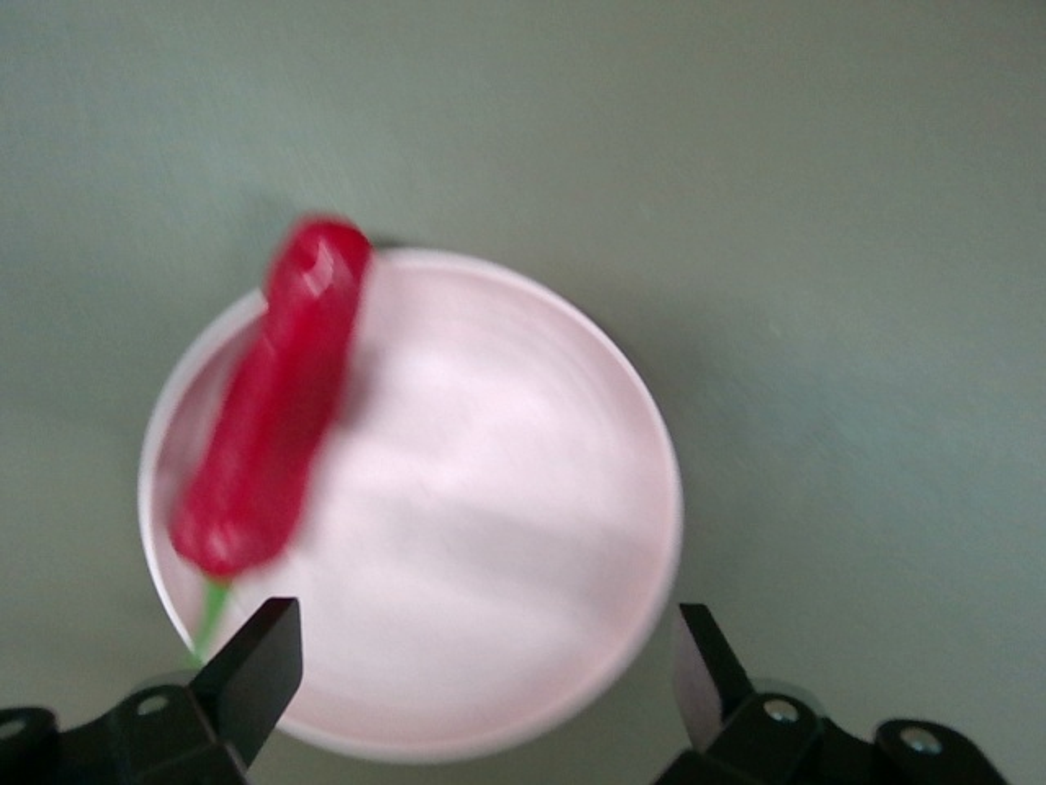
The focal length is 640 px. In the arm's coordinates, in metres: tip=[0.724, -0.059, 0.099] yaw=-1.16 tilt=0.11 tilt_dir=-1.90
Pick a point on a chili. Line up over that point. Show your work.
Chili: at (278, 417)
Going straight down, the gripper lands at: (483, 516)
Gap right in the image ≈ -0.064 m
Gap up in the image ≈ 0.051 m
Image right, in the arm's axes = (cos(yaw), sin(yaw)) = (cos(-1.16), sin(-1.16)) = (0.399, -0.917)
Image up, in the arm's axes = (-sin(yaw), cos(yaw)) = (0.917, 0.399)
Move = gap right × image right + gap up × image up = -0.064 × (0.399, -0.917) + 0.051 × (0.917, 0.399) = (0.021, 0.079) m
Target = tip + move = (0.724, -0.059) + (0.021, 0.079) = (0.745, 0.020) m
Length of the move = √(0.021² + 0.079²) = 0.082 m
Lined up before the move (within 0.02 m)? 0.082 ≥ 0.02, so no
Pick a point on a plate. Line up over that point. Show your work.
Plate: at (491, 524)
Going straight down, the gripper lands at: (483, 516)
Gap right in the image ≈ 0.003 m
Gap up in the image ≈ -0.003 m
Image right, in the arm's axes = (cos(yaw), sin(yaw)) = (cos(-1.16), sin(-1.16)) = (0.399, -0.917)
Image up, in the arm's axes = (-sin(yaw), cos(yaw)) = (0.917, 0.399)
Move = gap right × image right + gap up × image up = 0.003 × (0.399, -0.917) + (-0.003) × (0.917, 0.399) = (-0.002, -0.004) m
Target = tip + move = (0.724, -0.059) + (-0.002, -0.004) = (0.722, -0.063) m
Length of the move = √((-0.002)² + (-0.004)²) = 0.004 m
Lined up before the move (within 0.02 m)? 0.004 < 0.02, so yes
